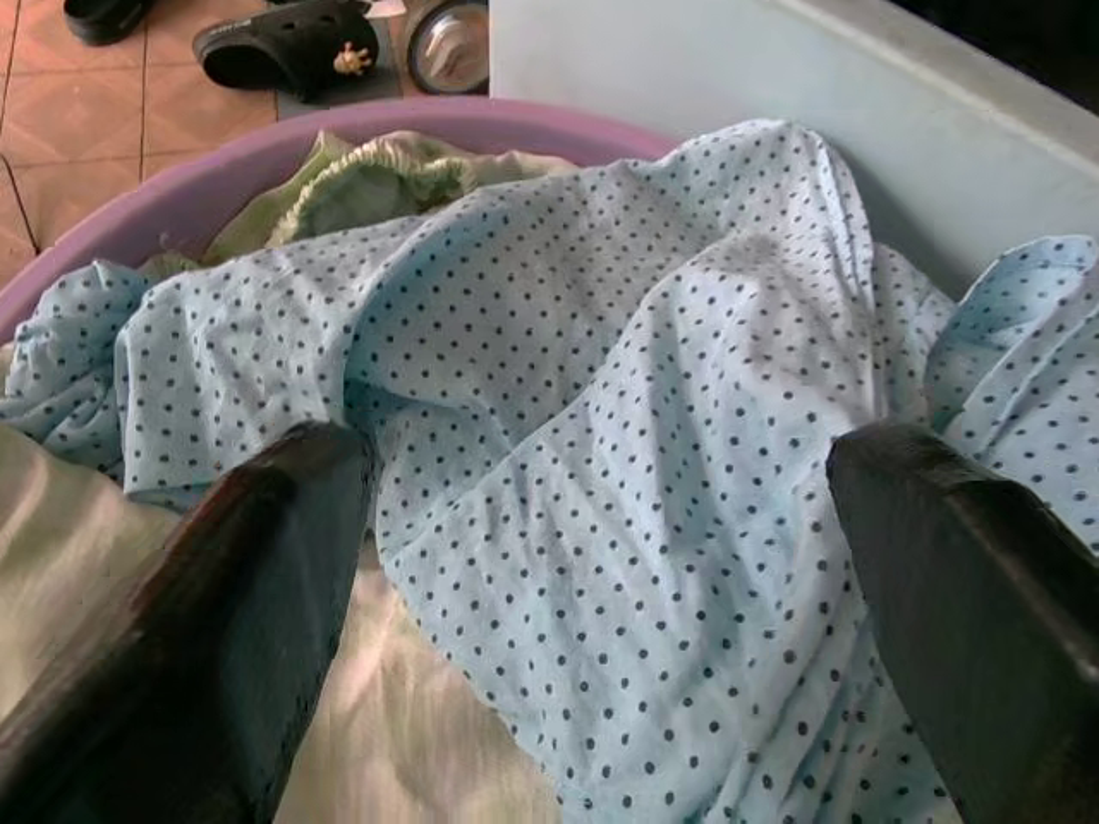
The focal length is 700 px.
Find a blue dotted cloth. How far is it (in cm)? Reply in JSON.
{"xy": [653, 431], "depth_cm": 16.2}
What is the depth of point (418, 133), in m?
0.237
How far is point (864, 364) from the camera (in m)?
0.171
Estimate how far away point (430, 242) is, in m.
0.161
